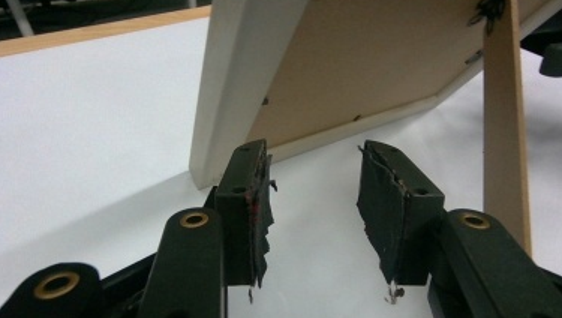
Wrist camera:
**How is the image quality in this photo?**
Slightly soft and grainy

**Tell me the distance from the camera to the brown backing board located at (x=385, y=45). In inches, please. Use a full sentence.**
Looking through the camera, the brown backing board located at (x=385, y=45) is about 6.9 inches away.

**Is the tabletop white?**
Yes, the tabletop is white.

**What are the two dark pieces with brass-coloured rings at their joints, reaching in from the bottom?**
The gripper's fingers

